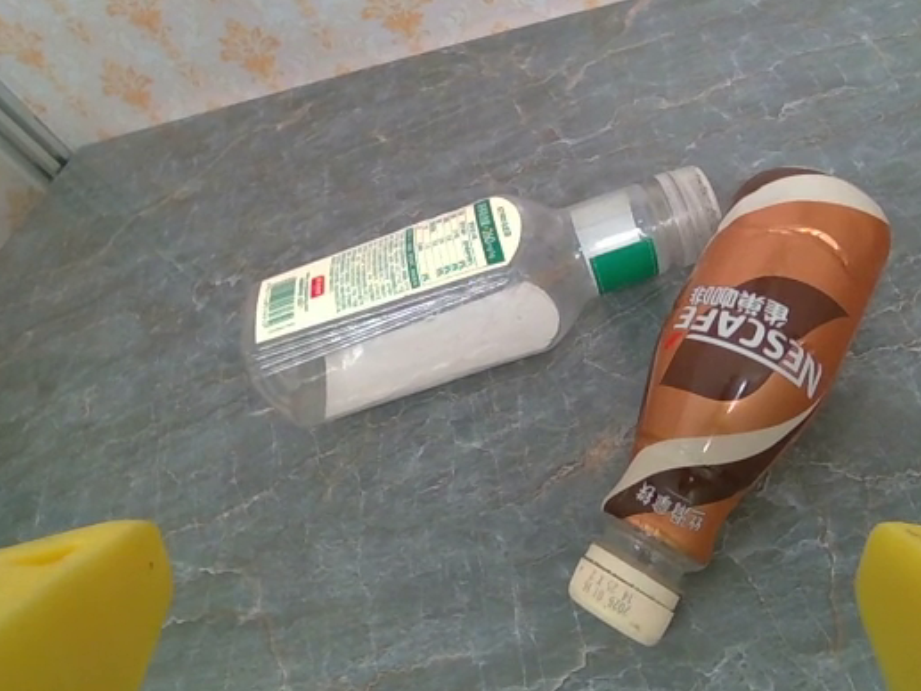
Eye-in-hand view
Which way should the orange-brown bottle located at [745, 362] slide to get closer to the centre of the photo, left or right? left
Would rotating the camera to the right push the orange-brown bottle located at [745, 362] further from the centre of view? no
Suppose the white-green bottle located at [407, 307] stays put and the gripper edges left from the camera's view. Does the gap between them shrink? yes
